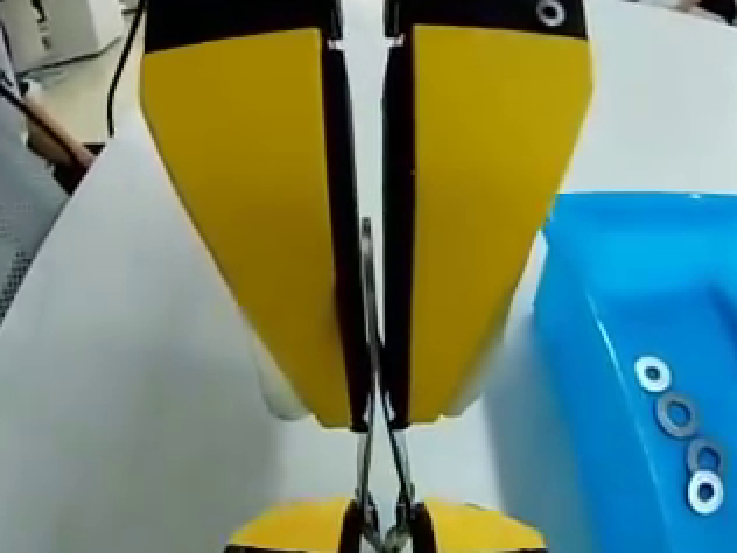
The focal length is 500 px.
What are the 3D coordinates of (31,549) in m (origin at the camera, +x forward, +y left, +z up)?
(0.125, 0.121, -0.096)

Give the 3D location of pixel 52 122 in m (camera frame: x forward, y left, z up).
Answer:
(0.684, 0.540, 0.260)

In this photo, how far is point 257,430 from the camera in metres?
0.162

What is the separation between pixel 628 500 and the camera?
0.107 metres

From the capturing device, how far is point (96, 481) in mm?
146

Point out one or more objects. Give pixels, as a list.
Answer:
- tweezers (402, 470)

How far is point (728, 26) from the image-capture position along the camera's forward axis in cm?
56.1

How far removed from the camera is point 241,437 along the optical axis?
0.527ft

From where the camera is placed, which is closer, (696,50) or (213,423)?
(213,423)

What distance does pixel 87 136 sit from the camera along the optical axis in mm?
1866

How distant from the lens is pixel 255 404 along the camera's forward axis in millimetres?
170

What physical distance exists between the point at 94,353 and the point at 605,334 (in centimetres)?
19.4

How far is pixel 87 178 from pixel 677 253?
335 millimetres

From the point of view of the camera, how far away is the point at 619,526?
0.111 meters

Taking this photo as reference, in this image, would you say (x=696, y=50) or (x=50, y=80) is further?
(x=50, y=80)

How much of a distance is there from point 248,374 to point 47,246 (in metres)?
0.158
